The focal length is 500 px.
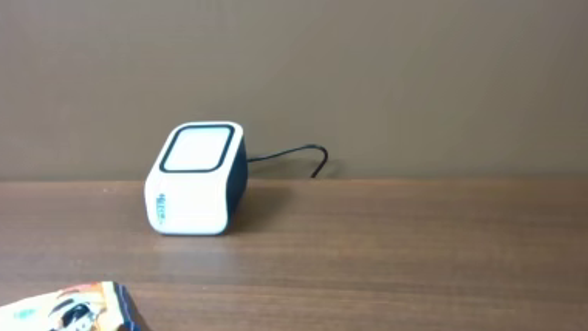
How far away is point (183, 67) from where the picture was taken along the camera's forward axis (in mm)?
639

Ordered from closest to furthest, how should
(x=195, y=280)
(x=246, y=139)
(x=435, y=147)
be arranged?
(x=195, y=280)
(x=435, y=147)
(x=246, y=139)

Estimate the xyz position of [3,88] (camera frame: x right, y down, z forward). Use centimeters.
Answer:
(-38.5, -10.1, 70.5)

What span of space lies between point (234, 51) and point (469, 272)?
37.5 centimetres

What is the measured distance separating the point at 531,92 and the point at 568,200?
0.130 metres

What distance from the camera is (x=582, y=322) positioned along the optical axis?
347mm

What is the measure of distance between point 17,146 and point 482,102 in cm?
62.9

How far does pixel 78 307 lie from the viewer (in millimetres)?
370

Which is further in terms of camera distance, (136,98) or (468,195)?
(136,98)

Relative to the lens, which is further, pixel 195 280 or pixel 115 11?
pixel 115 11

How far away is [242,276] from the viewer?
1.497 ft

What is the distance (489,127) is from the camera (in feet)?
1.908

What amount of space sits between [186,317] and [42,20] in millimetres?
449

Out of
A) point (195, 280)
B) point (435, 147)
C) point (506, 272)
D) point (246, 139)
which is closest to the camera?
point (506, 272)

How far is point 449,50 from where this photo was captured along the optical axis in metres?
0.560

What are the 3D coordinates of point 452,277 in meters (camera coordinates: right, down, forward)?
(0.137, 0.096, 0.417)

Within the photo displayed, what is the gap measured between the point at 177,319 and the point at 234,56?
13.09 inches

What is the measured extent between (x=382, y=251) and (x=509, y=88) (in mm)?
253

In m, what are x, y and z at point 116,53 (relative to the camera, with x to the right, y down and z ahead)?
(-0.218, -0.139, 0.651)

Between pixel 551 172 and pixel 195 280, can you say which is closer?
pixel 195 280

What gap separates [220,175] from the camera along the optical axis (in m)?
0.523

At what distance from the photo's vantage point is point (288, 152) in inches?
25.65

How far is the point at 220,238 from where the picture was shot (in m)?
0.522
